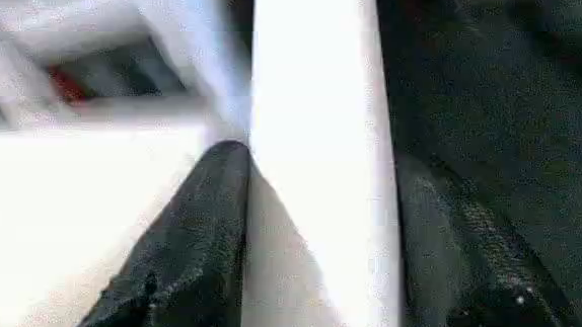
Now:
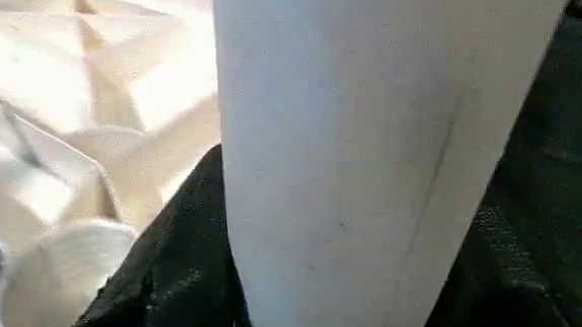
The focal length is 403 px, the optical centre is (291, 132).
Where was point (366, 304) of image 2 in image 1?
out of view
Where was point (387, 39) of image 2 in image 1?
out of view
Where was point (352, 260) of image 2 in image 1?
out of view
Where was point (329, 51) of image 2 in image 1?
out of view
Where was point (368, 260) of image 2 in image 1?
out of view
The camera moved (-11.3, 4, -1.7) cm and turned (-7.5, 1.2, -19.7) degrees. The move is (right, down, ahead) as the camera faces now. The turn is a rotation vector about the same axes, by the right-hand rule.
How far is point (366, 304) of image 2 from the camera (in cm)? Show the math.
Same point in image 1: out of view, so can't triangulate
Depth by eye ≈ 6.3 cm
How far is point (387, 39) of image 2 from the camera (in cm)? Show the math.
Same point in image 1: out of view, so can't triangulate
Depth by eye ≈ 4.4 cm
